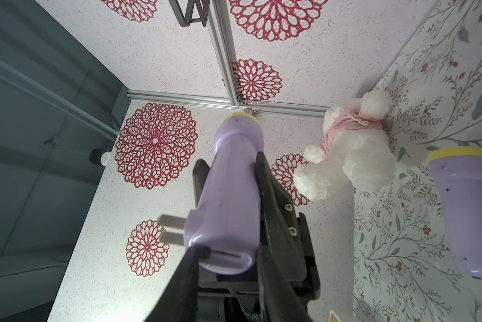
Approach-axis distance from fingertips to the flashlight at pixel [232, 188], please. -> Roughly 2.5cm.
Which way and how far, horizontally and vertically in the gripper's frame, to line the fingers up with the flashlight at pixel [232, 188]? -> 0.2cm right and 2.0cm up.
